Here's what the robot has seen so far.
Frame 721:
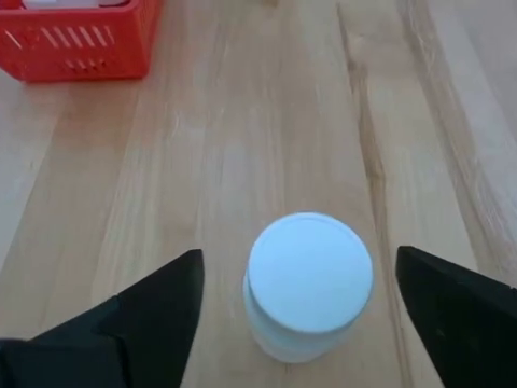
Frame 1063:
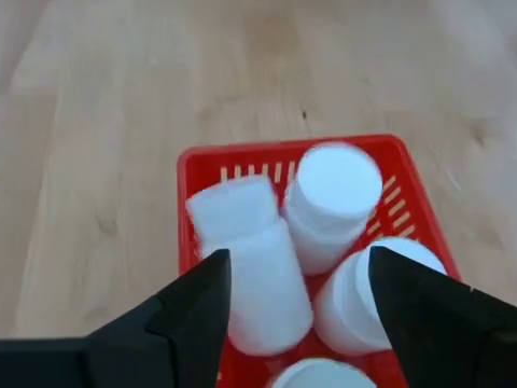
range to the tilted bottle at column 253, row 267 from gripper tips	2 cm
